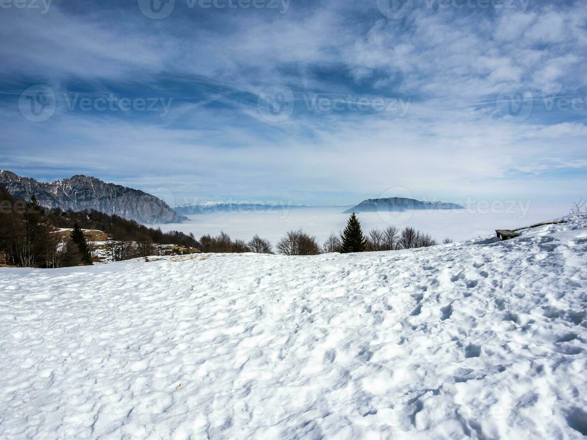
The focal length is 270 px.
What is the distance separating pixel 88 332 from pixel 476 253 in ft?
41.2

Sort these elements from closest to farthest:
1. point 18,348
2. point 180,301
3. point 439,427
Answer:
point 439,427 → point 18,348 → point 180,301

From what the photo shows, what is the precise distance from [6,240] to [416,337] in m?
68.5

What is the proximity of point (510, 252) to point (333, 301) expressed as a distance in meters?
5.82

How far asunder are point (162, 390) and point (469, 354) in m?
5.81

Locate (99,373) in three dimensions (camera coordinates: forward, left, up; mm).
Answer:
(6273, 4262, -3400)

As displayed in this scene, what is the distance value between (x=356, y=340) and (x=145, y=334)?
5.91 metres

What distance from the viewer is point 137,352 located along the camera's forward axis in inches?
277

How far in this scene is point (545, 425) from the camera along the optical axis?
3.01 m

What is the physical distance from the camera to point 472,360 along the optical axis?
14.7 feet

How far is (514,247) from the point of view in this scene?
8.63m

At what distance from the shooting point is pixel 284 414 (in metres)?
4.47

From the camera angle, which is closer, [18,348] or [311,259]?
[18,348]

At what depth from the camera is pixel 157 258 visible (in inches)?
816

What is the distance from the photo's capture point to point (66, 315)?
31.1ft

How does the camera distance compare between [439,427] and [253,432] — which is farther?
[253,432]

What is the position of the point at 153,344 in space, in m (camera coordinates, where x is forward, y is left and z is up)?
(7.40, 3.65, -3.28)

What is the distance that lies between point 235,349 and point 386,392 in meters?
3.75

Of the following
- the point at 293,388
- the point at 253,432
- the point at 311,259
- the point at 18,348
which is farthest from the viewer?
the point at 311,259

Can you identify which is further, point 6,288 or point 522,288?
point 6,288

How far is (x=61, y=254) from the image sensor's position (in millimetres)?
58204

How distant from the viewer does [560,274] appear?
5968mm

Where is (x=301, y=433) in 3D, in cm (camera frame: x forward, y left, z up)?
(391, -12, -305)
